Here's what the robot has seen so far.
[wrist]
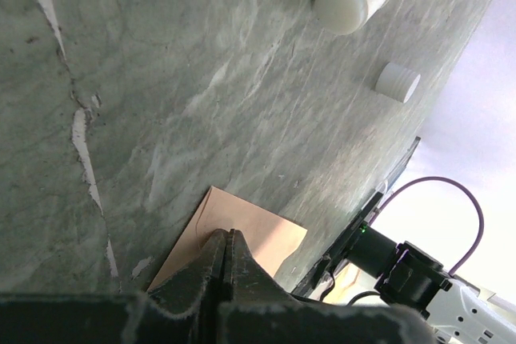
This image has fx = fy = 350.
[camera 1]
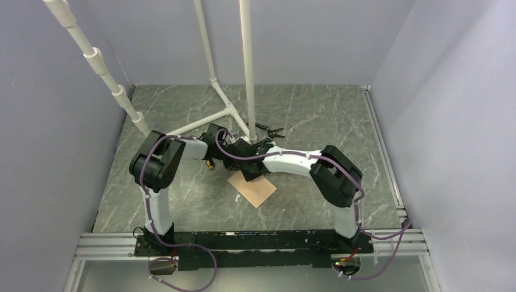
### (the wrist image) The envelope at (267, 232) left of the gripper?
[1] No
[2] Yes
[1]

